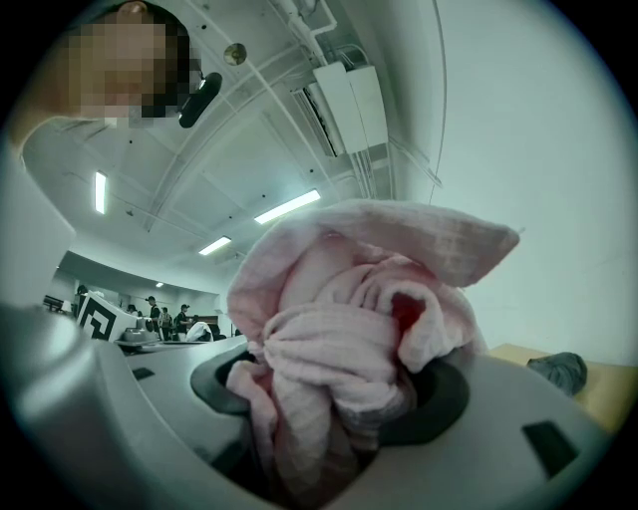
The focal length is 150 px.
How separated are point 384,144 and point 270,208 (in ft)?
6.732

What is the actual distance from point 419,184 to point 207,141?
2.926 metres

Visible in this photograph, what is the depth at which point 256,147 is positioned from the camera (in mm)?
1914

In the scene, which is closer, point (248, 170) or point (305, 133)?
point (305, 133)

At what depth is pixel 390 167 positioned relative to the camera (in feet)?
6.645

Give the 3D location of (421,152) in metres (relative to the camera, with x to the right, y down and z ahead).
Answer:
(1.052, -1.115, 1.230)

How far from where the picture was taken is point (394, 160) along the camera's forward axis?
191.1cm

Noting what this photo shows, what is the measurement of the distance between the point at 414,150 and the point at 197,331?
10.094 ft

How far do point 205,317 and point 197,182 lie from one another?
4524 millimetres

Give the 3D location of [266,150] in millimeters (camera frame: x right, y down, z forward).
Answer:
(-853, -1678, 1989)

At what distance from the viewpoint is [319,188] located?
8.570 feet

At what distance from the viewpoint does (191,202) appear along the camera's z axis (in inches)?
99.96

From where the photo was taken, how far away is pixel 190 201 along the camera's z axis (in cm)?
251.5

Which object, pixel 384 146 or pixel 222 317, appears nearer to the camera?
pixel 384 146

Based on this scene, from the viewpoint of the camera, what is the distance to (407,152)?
4.375ft

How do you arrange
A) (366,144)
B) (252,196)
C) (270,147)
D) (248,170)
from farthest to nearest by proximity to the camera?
(252,196) > (248,170) > (270,147) > (366,144)

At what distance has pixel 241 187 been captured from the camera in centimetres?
252.6

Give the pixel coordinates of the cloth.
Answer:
[349,339]
